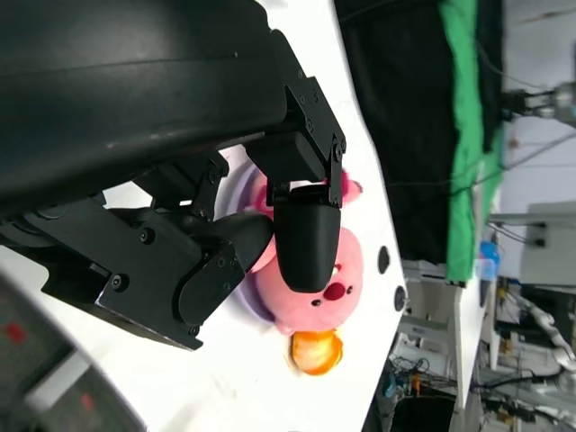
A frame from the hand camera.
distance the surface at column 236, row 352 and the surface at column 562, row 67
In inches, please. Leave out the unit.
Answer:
77.9
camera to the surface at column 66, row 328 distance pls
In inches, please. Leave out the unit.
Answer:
9.3
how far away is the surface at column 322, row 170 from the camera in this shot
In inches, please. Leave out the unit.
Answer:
5.4
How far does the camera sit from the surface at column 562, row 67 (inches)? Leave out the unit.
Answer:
63.8
